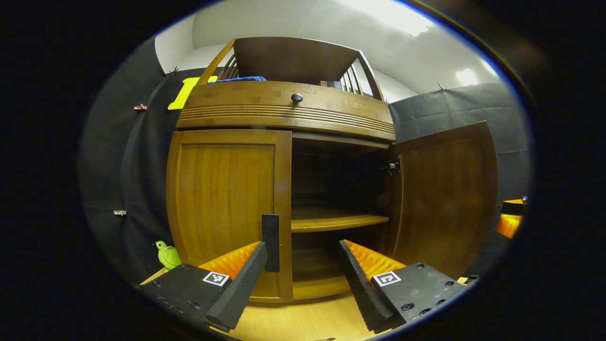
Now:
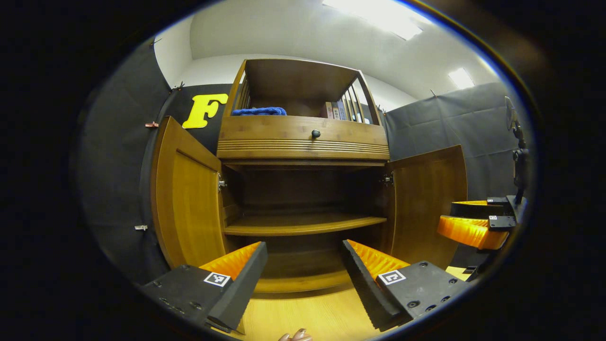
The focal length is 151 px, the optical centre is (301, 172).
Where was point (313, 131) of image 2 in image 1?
[294, 96]
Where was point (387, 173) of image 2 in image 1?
[392, 158]
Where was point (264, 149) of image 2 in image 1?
[229, 117]
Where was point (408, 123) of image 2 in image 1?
[413, 116]
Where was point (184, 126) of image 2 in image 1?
[170, 107]
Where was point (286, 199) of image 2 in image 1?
hidden
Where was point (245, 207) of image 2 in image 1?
hidden
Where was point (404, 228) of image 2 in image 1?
[411, 231]
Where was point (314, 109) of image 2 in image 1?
hidden
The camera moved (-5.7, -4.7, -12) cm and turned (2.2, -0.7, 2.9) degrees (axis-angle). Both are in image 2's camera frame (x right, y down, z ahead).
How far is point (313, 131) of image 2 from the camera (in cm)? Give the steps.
Same point in image 1: (294, 96)
Lens distortion: too large to triangulate
Estimated depth ≈ 43.6 cm
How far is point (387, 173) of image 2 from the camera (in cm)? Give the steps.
Same point in image 1: (392, 158)
Lens distortion: too large to triangulate
Estimated depth ≈ 47.8 cm
